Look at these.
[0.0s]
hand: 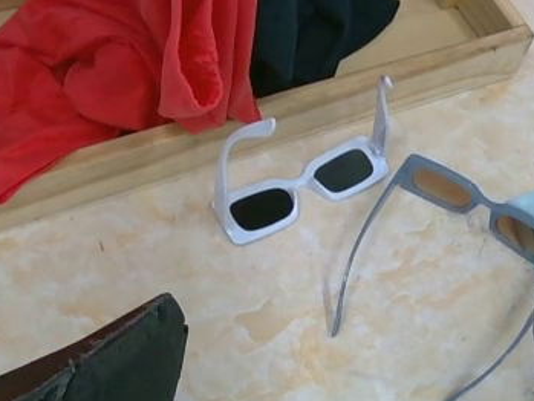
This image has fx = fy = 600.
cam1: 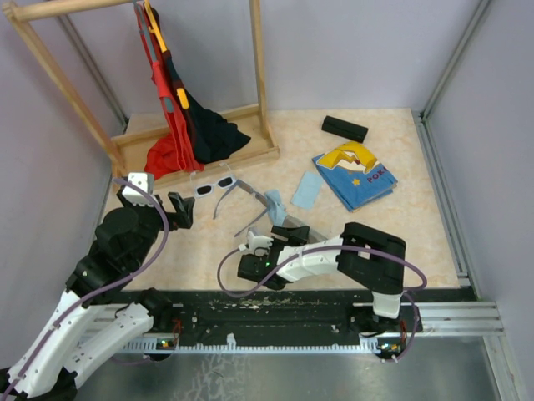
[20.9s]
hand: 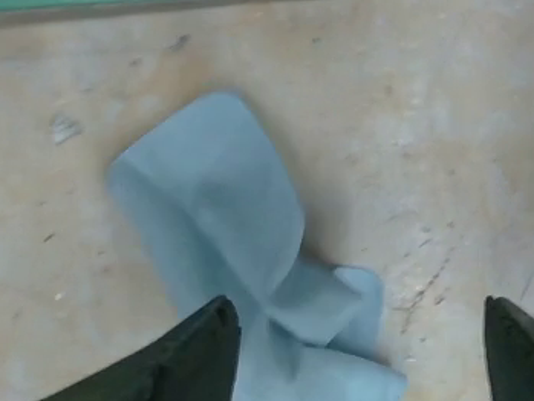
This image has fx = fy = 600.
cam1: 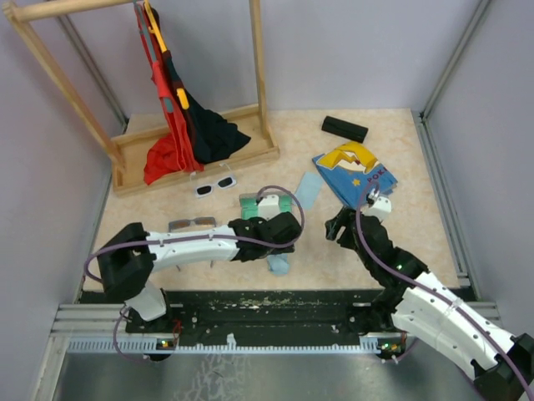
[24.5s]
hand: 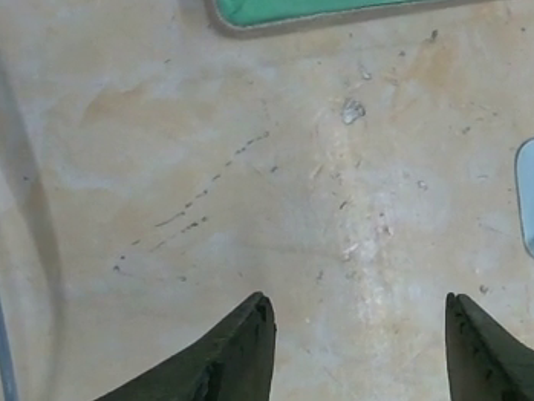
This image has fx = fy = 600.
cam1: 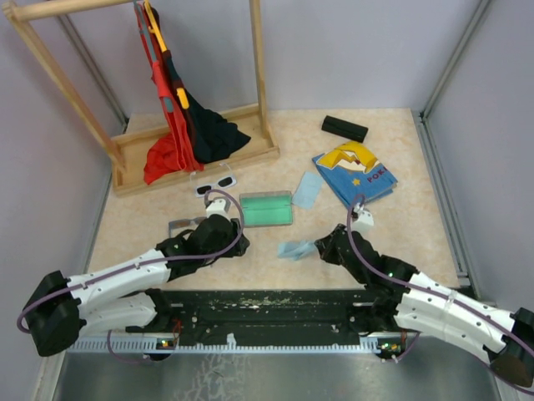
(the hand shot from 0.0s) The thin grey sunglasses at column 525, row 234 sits forty-five centimetres from the camera.
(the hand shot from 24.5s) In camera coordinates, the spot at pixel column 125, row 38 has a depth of twenty centimetres.
